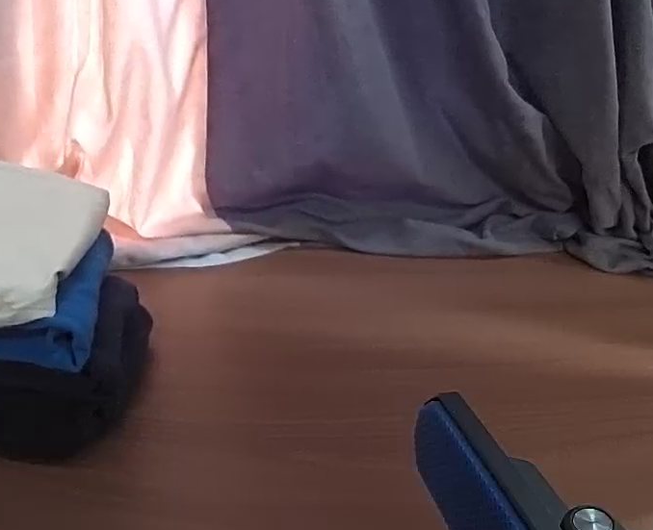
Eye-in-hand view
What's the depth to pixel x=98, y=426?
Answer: 47.7cm.
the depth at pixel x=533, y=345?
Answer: 63.5cm.
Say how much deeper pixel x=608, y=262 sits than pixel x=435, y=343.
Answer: 14.5cm.
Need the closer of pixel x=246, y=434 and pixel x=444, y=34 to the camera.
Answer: Pixel x=246, y=434.
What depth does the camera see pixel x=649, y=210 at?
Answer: 73.7cm.
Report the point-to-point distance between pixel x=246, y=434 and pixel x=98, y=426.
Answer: 13.0cm.
